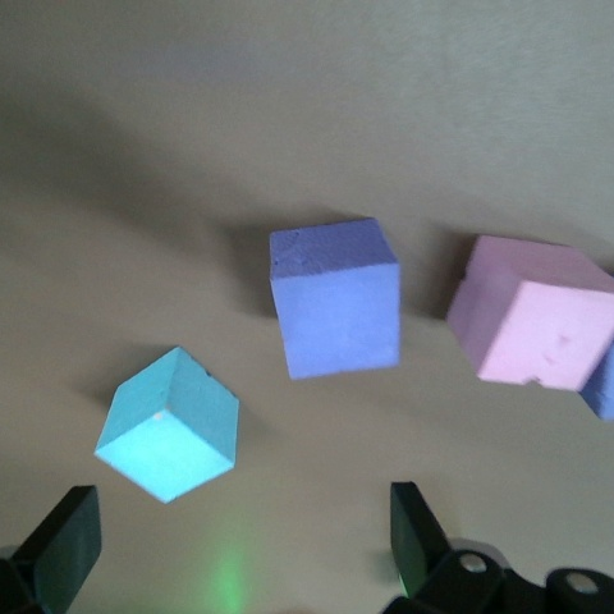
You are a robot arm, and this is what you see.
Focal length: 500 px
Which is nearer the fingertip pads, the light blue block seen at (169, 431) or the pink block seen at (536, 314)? The light blue block.
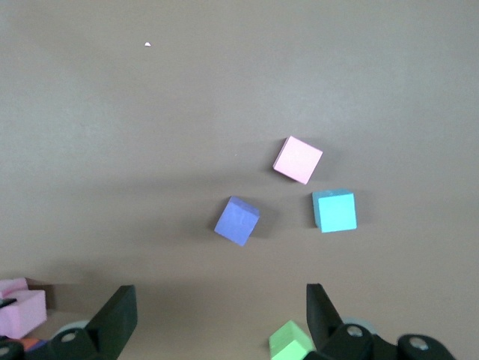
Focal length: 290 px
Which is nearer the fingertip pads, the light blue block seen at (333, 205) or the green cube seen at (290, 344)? The light blue block.
